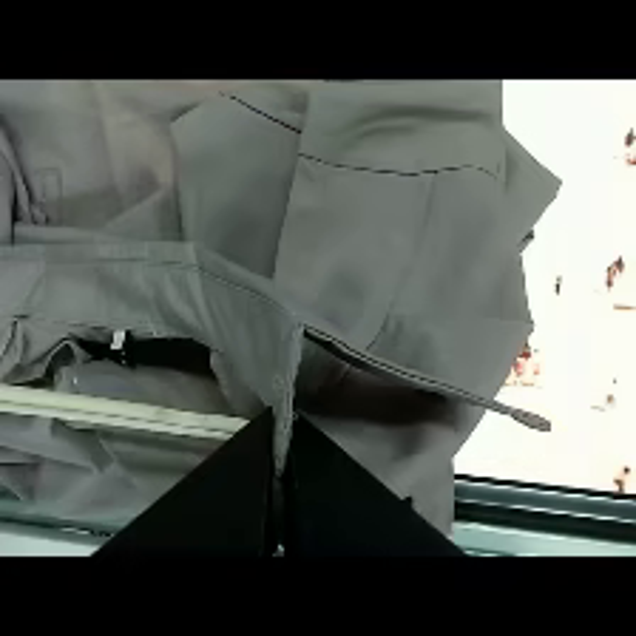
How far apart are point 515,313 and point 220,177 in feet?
0.64

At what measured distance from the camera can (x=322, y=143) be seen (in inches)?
15.11

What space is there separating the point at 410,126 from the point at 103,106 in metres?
0.20

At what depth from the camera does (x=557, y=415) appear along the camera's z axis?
38.5 cm

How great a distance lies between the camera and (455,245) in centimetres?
37.0

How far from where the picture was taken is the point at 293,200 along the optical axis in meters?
0.39

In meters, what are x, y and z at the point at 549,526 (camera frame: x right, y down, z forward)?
(0.163, 0.104, 0.389)

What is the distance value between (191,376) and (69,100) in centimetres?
20.8

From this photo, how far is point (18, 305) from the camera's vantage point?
415 millimetres

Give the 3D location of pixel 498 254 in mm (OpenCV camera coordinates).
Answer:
(126, -56, 368)

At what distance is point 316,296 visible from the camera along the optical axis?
1.227ft

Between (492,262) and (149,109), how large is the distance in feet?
0.79

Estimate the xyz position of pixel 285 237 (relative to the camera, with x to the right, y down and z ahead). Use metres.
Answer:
(0.006, -0.068, 0.383)

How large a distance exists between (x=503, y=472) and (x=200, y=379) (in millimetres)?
195

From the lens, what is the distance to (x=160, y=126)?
1.417 feet

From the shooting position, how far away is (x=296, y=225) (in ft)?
1.25

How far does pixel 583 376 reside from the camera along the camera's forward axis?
38.2cm

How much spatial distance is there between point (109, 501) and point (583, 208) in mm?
347
